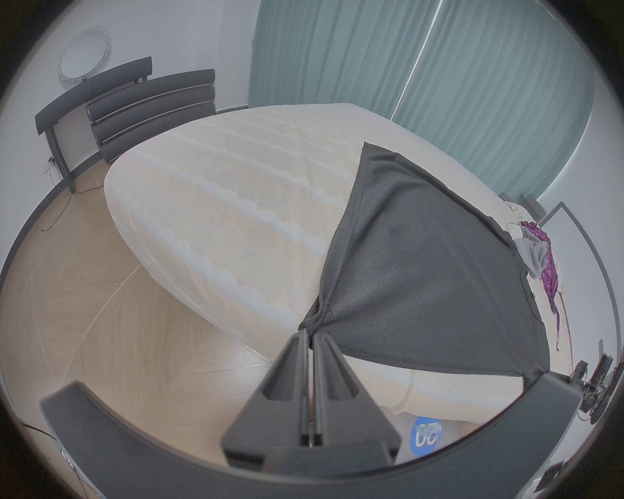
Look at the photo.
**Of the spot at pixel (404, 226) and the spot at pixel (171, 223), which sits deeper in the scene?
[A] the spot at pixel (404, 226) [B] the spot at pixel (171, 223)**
A

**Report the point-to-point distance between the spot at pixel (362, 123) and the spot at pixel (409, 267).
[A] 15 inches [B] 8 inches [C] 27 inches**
C

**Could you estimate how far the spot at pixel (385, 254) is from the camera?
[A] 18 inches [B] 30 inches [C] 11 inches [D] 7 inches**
D

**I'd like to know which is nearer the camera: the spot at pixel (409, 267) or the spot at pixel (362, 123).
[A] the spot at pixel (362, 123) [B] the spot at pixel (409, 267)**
B

